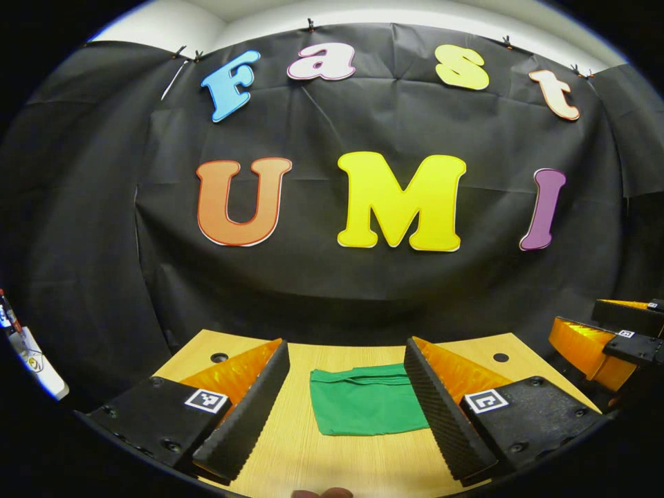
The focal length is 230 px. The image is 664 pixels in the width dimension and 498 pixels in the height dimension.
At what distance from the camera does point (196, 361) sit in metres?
0.455

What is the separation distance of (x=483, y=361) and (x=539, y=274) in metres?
0.374

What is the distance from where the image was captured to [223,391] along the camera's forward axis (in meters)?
0.075

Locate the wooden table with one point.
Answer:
(324, 463)

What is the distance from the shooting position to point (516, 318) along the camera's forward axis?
20.85 inches

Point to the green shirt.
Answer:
(368, 409)

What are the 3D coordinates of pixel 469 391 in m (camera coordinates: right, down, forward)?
(0.063, 0.077, 0.068)

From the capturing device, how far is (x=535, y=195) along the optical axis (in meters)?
0.457

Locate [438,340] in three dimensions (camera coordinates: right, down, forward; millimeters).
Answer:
(341, 342, 606)

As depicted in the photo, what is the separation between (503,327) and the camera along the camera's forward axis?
55.0cm

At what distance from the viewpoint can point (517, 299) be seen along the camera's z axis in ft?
1.712

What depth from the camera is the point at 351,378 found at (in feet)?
1.460

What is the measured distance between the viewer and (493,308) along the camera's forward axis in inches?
21.95
